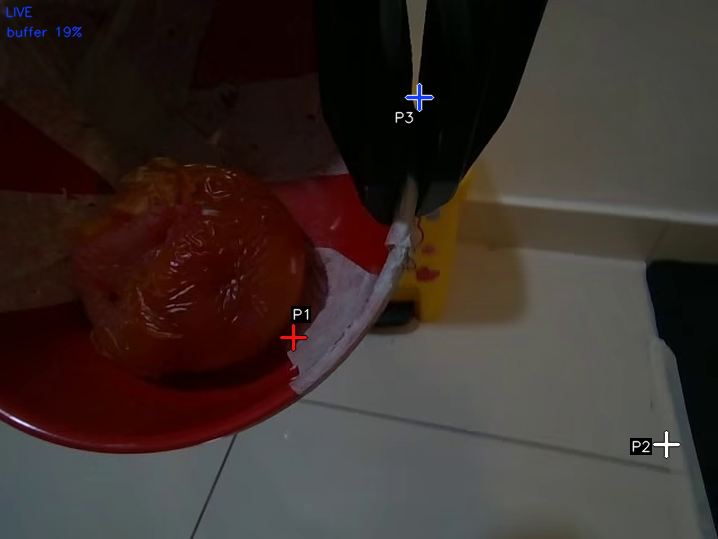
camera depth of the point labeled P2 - 0.499 meters.
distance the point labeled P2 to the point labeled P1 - 0.543 meters.
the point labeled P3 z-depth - 0.076 meters.
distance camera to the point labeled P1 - 0.140 meters.
